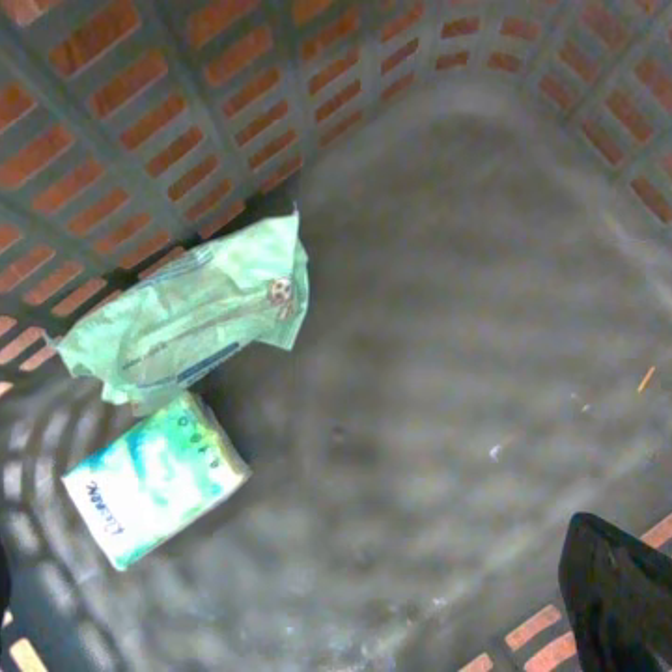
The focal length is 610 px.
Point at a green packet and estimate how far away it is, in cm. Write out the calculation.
Position in the image: (144, 486)
Endpoints: (87, 526), (222, 432)
Apparent size = sqrt((222 - 87)^2 + (526 - 432)^2) = 165 px
Real size ≈ 7.7 cm
Depth = focal length * real size / apparent size = 610 * 7.7 / 165 = 28.5 cm
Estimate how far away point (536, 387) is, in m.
0.293
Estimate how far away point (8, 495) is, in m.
0.315
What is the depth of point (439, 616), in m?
0.290
